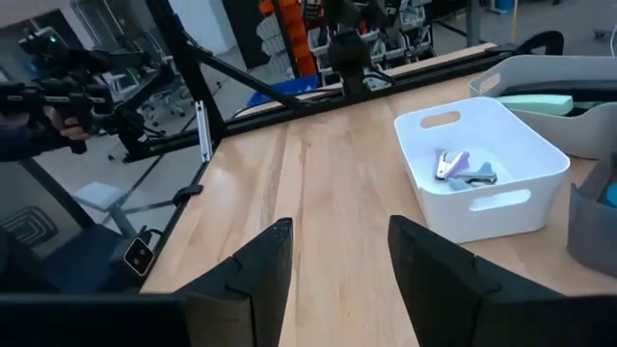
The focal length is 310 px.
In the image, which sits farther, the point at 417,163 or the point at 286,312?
the point at 417,163

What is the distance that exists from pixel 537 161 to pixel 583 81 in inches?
7.89

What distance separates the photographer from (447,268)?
6.9 cm

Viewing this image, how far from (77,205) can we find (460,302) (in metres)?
1.51

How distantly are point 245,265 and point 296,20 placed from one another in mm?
2768

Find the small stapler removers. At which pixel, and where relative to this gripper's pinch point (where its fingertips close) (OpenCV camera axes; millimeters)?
(459, 165), offset (207, -34, 340)

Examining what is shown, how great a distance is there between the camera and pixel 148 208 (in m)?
2.41

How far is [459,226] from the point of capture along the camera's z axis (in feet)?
1.07

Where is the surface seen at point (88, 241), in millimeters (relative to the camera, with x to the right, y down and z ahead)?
(-832, 248, 1171)

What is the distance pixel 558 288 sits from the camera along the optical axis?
0.28m

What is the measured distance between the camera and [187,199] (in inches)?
23.88

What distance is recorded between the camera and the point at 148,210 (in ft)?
7.82

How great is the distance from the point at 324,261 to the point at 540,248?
0.23 metres

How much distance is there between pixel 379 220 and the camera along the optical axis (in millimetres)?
414

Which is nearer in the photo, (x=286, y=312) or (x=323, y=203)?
(x=286, y=312)

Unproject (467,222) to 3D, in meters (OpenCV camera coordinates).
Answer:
(0.163, 0.047, 0.319)

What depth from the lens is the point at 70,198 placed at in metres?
1.22

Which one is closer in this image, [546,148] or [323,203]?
[546,148]
